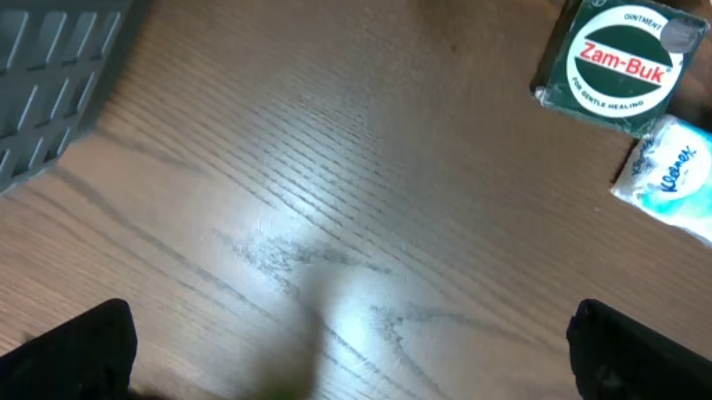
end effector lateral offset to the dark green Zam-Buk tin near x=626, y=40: right 14 cm
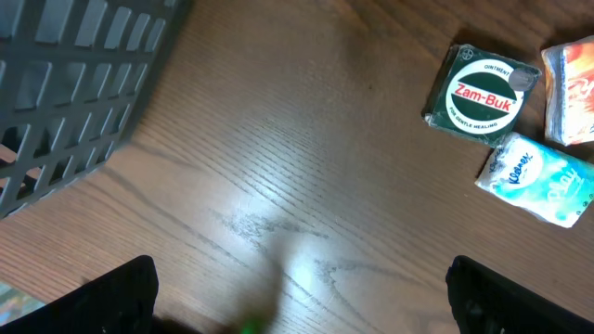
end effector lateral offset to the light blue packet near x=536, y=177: right 19 cm
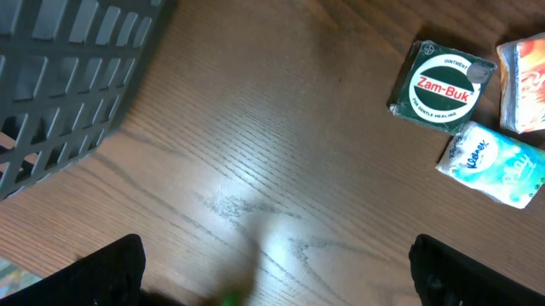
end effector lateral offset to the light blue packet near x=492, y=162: right 19 cm
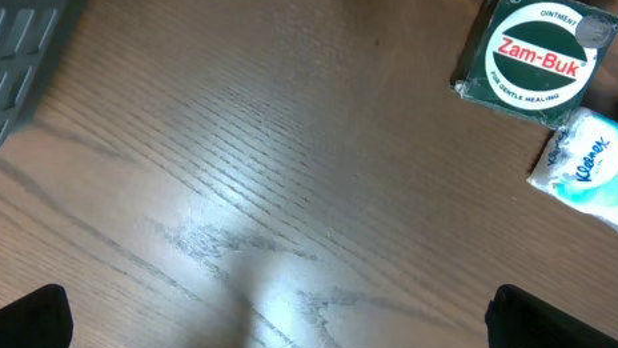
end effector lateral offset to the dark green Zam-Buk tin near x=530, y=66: right 14 cm
